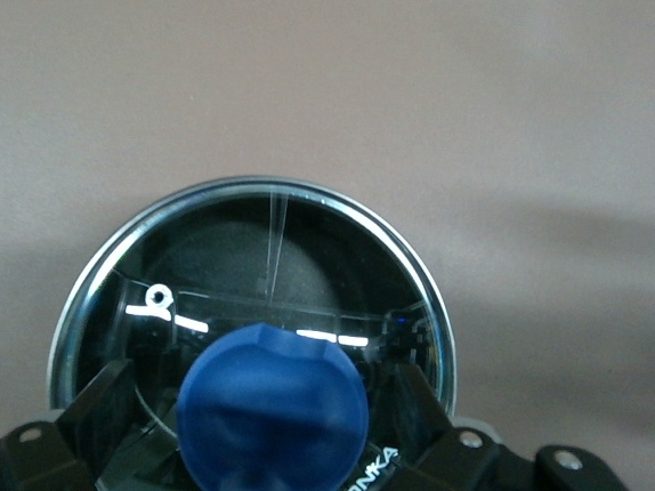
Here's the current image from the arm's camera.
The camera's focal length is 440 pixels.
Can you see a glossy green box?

No

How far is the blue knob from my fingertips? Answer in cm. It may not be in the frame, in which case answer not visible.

Approximately 2.8 centimetres

